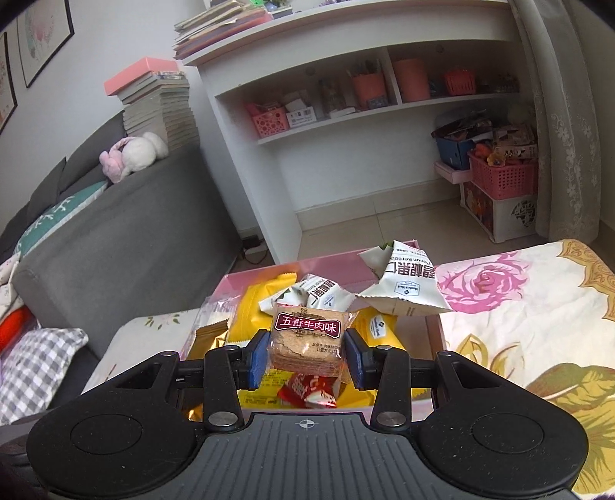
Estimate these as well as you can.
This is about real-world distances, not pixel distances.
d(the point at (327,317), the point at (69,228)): 59 cm
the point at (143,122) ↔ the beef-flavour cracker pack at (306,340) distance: 96 cm
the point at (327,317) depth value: 14 cm
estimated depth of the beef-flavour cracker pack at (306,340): 13 cm
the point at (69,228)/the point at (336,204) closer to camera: the point at (69,228)
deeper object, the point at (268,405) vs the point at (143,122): the point at (143,122)
